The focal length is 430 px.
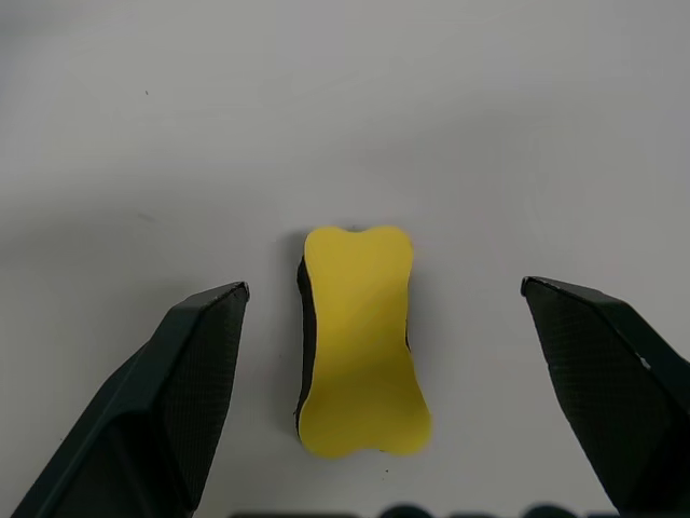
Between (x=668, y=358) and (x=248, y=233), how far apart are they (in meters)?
0.11

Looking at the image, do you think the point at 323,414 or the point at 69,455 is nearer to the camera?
the point at 69,455

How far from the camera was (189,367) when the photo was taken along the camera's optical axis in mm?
68

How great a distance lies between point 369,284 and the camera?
13.0 centimetres

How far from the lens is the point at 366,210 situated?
0.485 feet

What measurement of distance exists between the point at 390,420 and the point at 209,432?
5.5cm

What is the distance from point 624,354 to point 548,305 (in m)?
0.03

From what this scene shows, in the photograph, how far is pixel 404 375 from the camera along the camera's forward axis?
0.393 ft

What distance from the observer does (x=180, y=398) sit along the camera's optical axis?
65mm

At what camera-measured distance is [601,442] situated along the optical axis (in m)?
0.07

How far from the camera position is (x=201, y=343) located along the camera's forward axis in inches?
2.86

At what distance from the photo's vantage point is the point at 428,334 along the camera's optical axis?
0.448 feet

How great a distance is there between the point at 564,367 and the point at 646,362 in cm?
2.4

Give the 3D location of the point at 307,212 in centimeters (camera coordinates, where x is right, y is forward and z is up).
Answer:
(-1.1, 14.5, 1.6)

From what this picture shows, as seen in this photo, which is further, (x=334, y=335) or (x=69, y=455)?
(x=334, y=335)

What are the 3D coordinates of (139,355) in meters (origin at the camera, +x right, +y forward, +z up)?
(-0.031, 0.066, -0.015)

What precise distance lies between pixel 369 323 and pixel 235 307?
1.74 inches

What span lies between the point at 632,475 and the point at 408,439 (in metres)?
0.06

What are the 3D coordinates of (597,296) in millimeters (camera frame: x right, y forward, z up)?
(50, 81, -7)

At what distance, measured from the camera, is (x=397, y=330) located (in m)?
0.12

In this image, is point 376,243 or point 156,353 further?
point 376,243
